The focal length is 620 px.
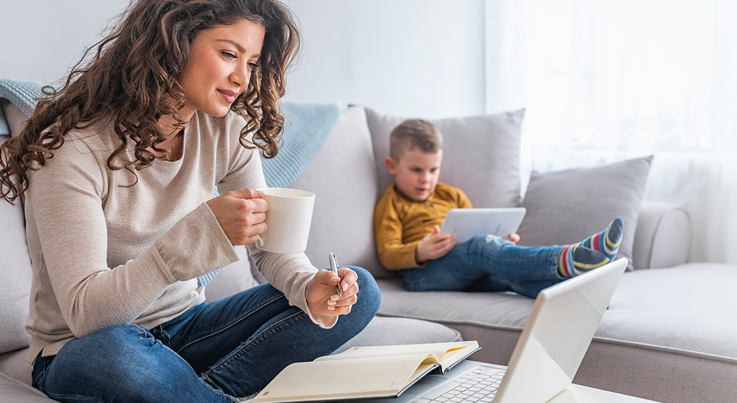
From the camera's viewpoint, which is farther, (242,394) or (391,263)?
(391,263)

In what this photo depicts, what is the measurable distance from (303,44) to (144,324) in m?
1.19

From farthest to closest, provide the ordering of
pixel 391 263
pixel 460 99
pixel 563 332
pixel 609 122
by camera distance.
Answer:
pixel 460 99 → pixel 609 122 → pixel 391 263 → pixel 563 332

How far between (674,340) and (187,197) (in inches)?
37.8

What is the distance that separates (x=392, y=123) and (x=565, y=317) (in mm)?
1460

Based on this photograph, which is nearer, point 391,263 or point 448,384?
point 448,384

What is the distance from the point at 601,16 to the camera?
7.77ft

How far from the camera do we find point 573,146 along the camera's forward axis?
2488 millimetres

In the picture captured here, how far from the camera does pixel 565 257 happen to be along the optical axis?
1.51m

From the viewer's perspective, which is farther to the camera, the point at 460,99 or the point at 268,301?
the point at 460,99

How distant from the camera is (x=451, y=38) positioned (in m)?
2.76

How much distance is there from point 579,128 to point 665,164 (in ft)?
1.20

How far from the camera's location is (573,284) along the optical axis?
649 millimetres

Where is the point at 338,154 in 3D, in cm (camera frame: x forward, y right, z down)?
(188, -9, -14)

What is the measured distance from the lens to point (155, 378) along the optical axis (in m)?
0.86

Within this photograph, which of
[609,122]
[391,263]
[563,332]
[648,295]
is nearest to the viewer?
[563,332]

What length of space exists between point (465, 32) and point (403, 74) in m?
0.41

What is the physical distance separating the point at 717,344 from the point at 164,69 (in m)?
1.10

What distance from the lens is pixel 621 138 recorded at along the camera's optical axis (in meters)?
2.34

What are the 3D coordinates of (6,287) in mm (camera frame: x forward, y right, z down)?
(1206, -697, 167)

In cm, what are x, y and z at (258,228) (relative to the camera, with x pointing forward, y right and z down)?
(88, -16, 4)

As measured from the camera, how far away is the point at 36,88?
4.47 ft

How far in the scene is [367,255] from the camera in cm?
187
